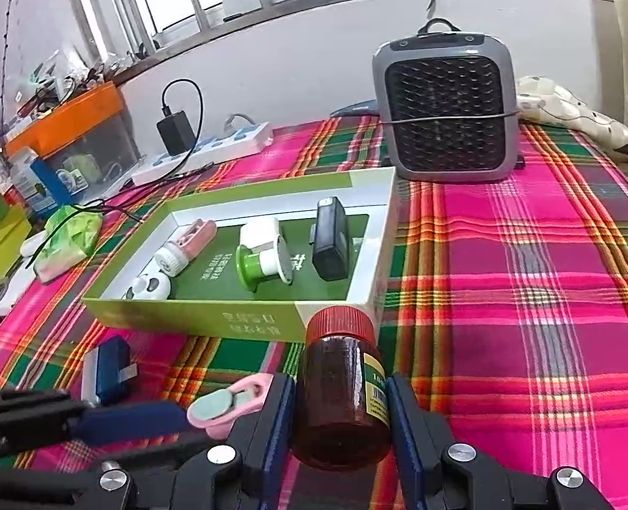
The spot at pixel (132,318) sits 0.247 metres from the camera.
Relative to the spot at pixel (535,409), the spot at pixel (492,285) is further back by 0.068 metres.
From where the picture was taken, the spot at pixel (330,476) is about 0.139 metres away.
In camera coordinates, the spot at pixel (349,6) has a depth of 0.541 metres.
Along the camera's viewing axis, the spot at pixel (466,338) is 0.177 metres out.
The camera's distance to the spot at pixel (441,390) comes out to 0.157 metres.
